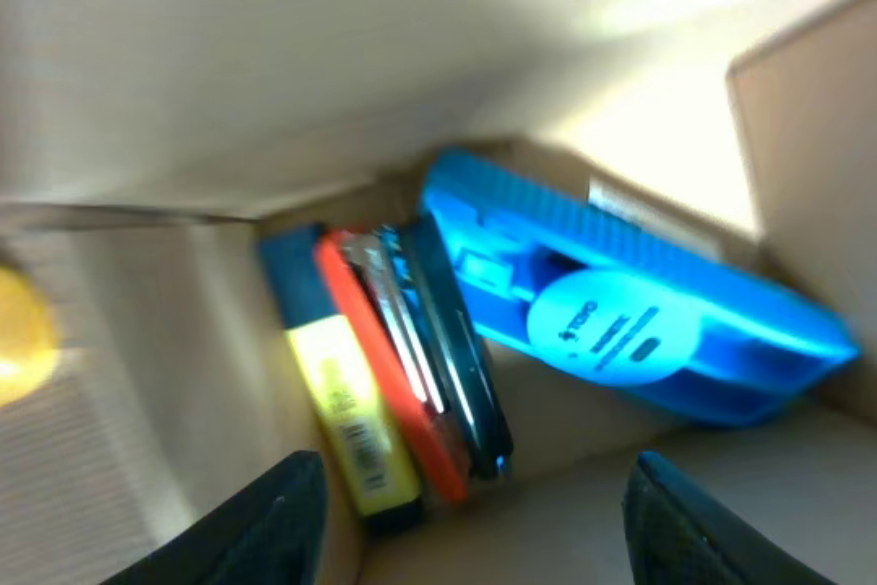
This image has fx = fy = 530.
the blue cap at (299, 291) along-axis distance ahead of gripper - 90 mm
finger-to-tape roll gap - 181 mm
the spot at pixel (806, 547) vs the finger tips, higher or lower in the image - Lower
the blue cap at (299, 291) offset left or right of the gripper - Left by 57 mm
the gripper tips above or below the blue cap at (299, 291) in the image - Below
